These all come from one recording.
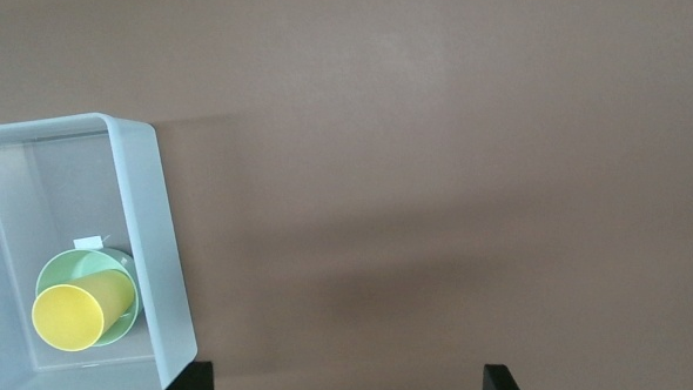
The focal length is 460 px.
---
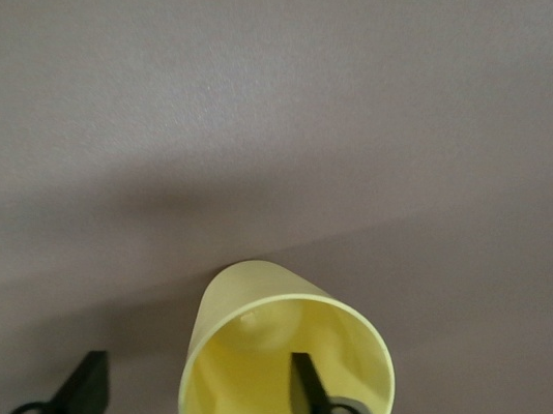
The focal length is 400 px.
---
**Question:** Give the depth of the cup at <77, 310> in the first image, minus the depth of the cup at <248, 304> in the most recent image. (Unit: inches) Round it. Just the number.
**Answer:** 13

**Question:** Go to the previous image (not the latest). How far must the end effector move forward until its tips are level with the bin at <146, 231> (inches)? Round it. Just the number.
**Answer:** 13

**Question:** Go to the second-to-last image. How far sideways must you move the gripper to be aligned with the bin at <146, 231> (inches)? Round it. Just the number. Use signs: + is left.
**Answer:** 10

